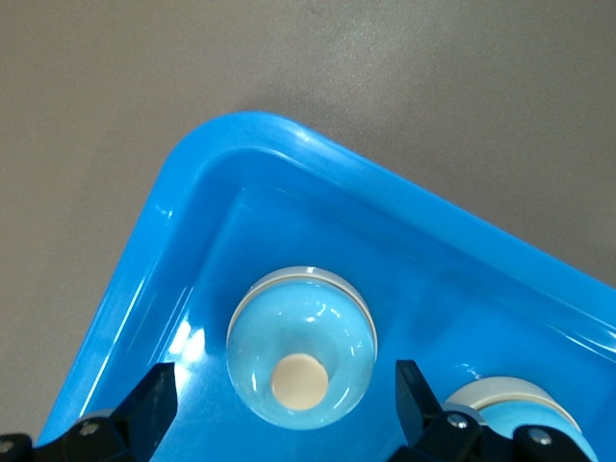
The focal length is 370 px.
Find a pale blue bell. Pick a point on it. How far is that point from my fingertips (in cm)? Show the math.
Where the fingertips would meet: at (285, 368), depth: about 16.4 cm
Pale blue bell: at (301, 347), depth: about 13.5 cm
Ahead = object depth - fingertip depth = 13.5 - 16.4 = -2.9 cm
Right of the fingertips: about 0.8 cm
Down from the fingertips: about -1.8 cm
Distance = sqrt(ahead^2 + right^2 + down^2) = sqrt((-2.9)^2 + 0.8^2 + (-1.8)^2) = 3.5 cm
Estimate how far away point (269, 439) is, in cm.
17.9
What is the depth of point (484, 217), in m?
0.17
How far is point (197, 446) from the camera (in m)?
0.18
